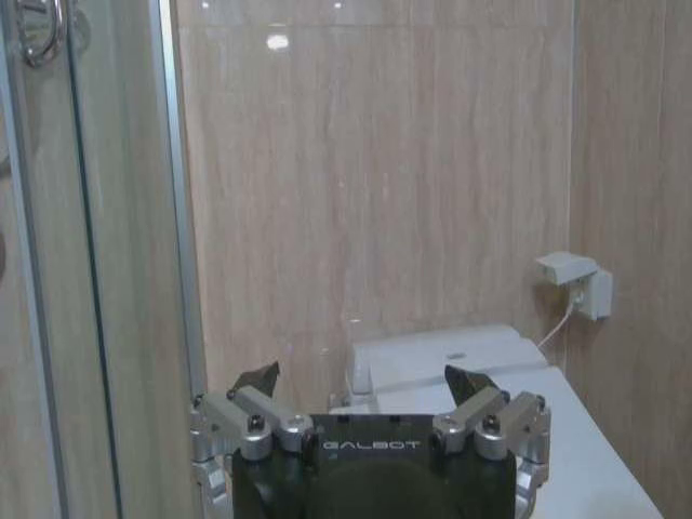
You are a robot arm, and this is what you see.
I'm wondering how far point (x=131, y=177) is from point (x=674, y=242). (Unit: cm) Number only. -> 117.4
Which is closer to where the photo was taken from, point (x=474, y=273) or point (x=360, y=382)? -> point (x=360, y=382)
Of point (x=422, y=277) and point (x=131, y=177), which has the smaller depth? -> point (x=131, y=177)
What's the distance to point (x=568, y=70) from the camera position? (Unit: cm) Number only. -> 100.6
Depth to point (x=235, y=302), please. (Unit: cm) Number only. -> 93.2
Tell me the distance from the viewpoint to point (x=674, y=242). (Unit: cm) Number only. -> 76.1
